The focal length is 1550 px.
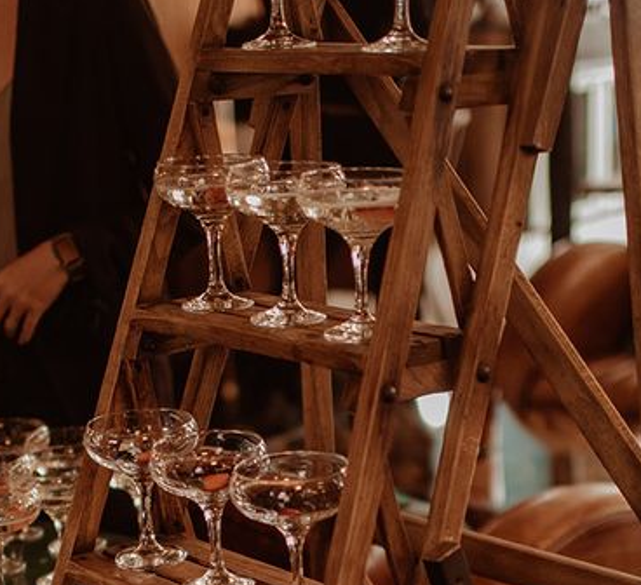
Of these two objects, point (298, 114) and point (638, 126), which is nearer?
point (638, 126)

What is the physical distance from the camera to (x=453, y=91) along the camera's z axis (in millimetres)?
1552

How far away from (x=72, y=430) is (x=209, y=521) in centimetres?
71

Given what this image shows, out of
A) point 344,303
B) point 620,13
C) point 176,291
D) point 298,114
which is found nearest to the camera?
point 620,13

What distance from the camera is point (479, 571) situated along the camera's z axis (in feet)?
5.86

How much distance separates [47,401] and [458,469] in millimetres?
1286

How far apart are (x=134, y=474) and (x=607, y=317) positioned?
8.44 ft

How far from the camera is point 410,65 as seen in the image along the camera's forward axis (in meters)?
1.58

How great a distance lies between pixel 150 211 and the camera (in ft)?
6.09

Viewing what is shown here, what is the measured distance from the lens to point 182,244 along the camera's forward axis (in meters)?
2.23

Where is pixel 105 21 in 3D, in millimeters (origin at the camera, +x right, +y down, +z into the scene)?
(-371, -467, 2679)

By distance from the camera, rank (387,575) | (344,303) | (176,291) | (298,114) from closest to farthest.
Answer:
(298,114) → (387,575) → (176,291) → (344,303)

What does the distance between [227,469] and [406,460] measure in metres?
3.31

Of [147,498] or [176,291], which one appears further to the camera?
[176,291]

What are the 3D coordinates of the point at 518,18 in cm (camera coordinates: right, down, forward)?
(21, -29, 166)

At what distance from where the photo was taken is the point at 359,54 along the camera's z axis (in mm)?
1621

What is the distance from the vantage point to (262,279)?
5036 mm

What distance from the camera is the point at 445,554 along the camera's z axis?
161 centimetres

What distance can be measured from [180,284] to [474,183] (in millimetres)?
1743

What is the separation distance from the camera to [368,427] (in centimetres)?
154

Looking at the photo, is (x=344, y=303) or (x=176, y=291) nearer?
(x=176, y=291)

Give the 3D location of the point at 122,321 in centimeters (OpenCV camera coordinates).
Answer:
(-23, 3, 183)

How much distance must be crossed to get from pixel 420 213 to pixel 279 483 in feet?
1.21
